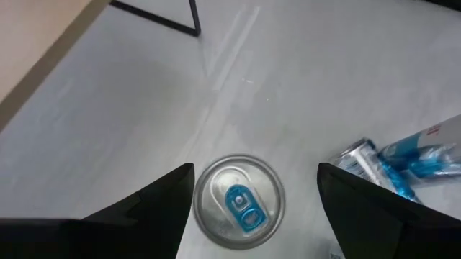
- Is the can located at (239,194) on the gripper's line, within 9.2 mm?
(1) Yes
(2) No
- 2
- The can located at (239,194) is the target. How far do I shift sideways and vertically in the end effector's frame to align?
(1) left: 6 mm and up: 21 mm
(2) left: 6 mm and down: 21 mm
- 2
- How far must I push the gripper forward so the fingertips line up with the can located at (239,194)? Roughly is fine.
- 12 mm
